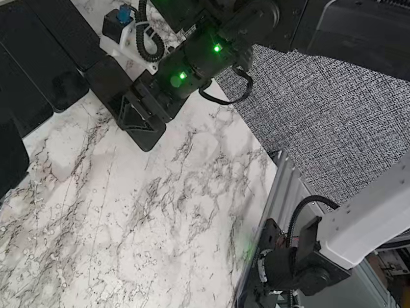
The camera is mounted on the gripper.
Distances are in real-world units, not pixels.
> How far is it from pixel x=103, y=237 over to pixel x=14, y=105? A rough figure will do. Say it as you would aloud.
Nineteen centimetres
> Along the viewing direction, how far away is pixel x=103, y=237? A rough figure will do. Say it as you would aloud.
Forty centimetres
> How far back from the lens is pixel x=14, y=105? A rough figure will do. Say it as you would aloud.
Thirty-six centimetres
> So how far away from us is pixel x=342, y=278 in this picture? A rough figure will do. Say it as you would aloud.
Fifty-one centimetres
